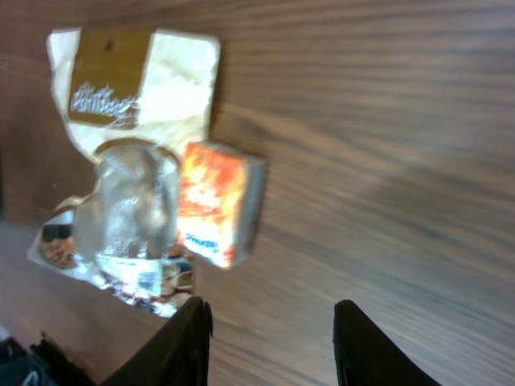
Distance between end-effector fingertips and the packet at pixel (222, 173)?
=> Approximately 13.3 centimeters
